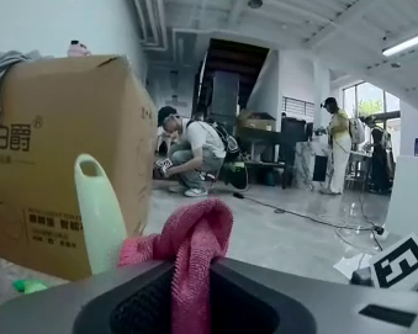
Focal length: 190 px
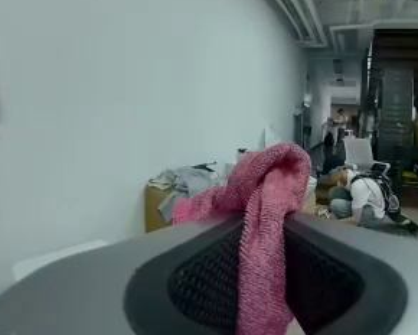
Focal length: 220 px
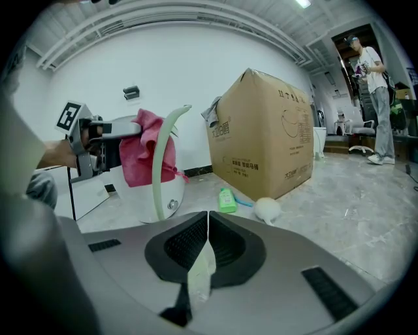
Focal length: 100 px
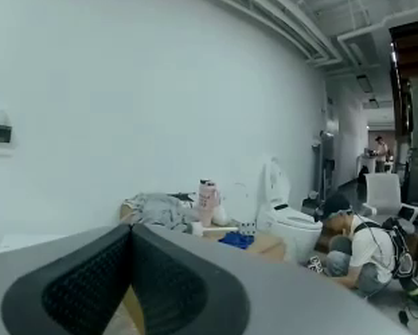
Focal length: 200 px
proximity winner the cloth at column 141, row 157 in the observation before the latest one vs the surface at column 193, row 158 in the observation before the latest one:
the cloth at column 141, row 157 in the observation before the latest one
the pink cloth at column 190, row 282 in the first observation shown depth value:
0.089 m
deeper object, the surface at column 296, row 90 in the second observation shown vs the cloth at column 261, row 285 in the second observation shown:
the surface at column 296, row 90 in the second observation shown
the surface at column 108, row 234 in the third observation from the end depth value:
1.109 m
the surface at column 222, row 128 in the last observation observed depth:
1.807 m
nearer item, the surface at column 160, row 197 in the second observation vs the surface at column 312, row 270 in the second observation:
the surface at column 312, row 270 in the second observation
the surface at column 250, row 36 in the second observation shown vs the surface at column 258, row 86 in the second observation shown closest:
the surface at column 250, row 36 in the second observation shown
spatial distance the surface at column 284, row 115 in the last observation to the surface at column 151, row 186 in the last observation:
1.941 m
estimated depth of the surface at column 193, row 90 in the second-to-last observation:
0.975 m
